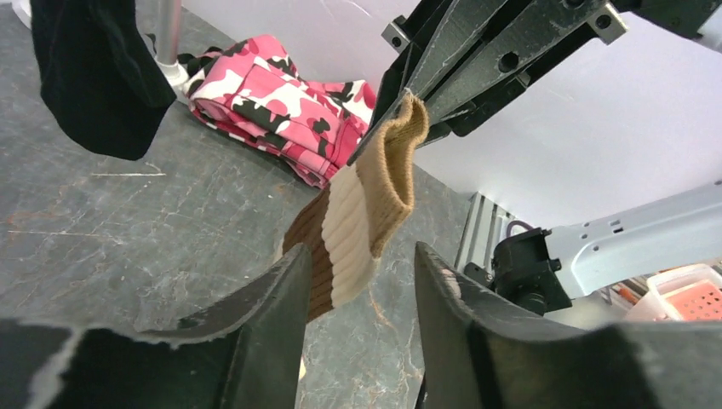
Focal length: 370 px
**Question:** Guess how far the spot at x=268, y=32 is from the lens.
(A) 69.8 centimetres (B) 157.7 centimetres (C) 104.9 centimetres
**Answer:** A

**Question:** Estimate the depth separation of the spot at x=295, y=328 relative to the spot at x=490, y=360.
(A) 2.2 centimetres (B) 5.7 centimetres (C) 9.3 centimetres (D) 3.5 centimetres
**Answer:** B

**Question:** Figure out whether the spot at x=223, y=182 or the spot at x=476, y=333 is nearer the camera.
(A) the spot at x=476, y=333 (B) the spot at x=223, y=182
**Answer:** A

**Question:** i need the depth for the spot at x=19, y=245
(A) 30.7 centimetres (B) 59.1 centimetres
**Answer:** A

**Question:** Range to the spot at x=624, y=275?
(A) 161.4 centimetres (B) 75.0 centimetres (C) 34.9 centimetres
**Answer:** C

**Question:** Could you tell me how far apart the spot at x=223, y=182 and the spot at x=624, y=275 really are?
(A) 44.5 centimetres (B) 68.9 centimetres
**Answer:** A

